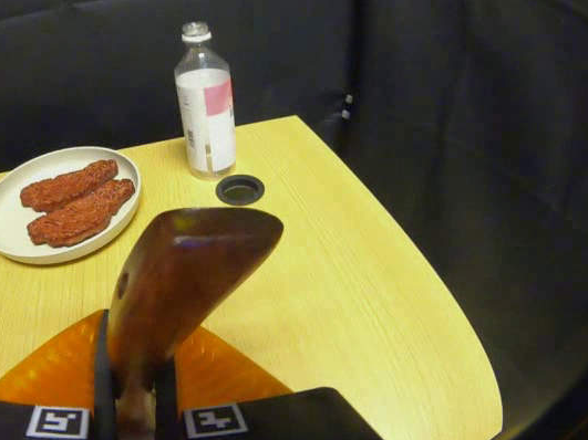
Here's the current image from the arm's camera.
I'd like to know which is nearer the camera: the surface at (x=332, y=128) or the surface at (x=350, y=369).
The surface at (x=350, y=369) is nearer the lens.
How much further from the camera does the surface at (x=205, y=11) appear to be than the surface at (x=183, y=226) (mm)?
Something like 440 mm.
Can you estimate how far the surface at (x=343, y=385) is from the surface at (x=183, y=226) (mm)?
That's roughly 237 mm.
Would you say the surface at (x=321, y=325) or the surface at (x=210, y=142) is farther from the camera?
The surface at (x=210, y=142) is deeper.
